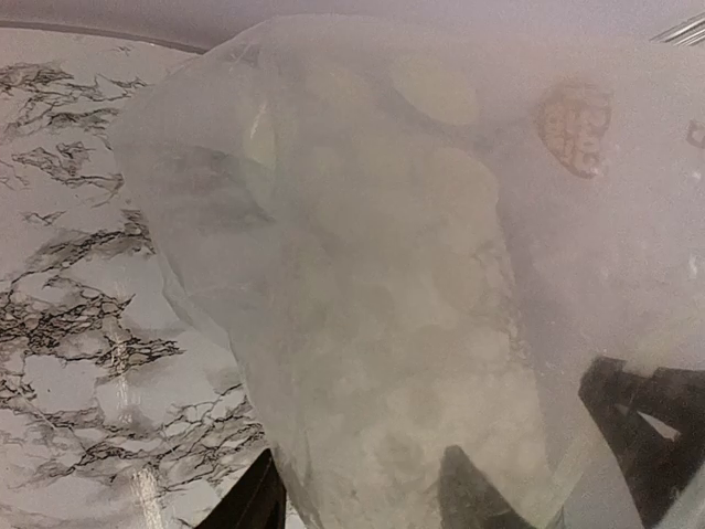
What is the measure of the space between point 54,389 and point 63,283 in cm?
7.8

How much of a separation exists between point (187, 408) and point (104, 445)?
73 millimetres

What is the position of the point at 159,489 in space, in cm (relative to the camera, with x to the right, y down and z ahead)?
(-14.4, 16.5, 21.6)

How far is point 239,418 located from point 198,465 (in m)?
0.05

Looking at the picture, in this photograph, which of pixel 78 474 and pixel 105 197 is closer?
pixel 78 474

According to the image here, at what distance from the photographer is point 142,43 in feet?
1.02

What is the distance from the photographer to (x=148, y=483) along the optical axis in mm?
213

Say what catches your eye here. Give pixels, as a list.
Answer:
- zip-top bag [418,275]

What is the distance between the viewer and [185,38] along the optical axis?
1.138 feet

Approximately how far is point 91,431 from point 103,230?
0.15 meters

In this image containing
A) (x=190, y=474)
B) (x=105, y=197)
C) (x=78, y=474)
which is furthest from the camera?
(x=105, y=197)

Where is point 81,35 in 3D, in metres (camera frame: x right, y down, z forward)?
(-0.283, -0.238, 0.266)

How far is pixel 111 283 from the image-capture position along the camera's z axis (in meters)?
0.24

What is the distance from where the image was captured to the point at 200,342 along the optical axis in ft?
0.90

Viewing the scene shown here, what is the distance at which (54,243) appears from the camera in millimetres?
222

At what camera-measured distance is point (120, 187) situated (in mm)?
267

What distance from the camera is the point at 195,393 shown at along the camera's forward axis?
0.26 m

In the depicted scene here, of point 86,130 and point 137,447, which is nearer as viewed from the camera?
point 137,447
